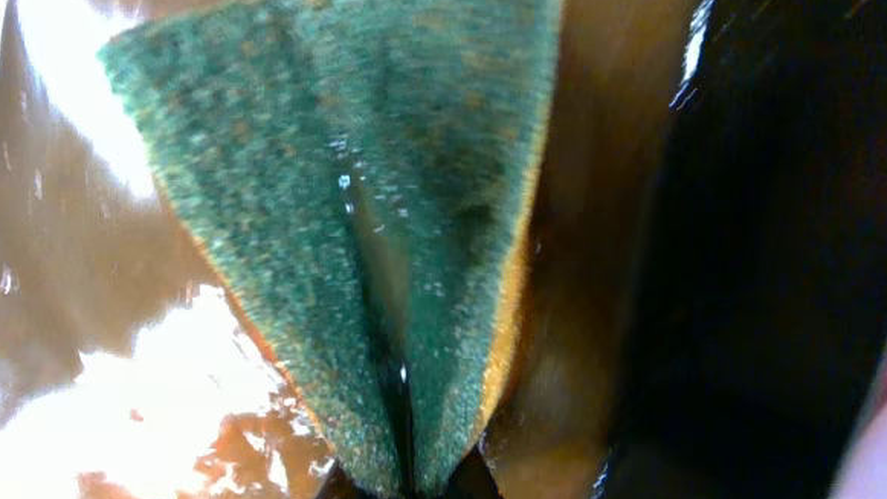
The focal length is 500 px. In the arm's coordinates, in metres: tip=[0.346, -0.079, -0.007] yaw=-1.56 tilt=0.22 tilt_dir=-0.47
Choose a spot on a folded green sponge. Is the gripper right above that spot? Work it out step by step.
Folded green sponge: at (368, 222)
Spot straight below the gripper: (408, 429)
Error right in the picture ≈ -0.008 m
Error up in the picture ≈ 0.043 m
Picture right, in the arm's axes = (cos(yaw), sin(yaw)) = (cos(-1.56), sin(-1.56)) = (0.011, -1.000)
Picture up, in the arm's axes = (-sin(yaw), cos(yaw)) = (1.000, 0.011)
Move = error right · picture right + error up · picture up = -0.008 · (0.011, -1.000) + 0.043 · (1.000, 0.011) = (0.043, 0.008) m
Target = tip + move = (0.346, -0.079) + (0.043, 0.008) = (0.389, -0.071) m
Length of the move = √(0.043² + 0.008²) = 0.044 m
Lined up (within 0.02 m)? 0.044 ≥ 0.02, so no
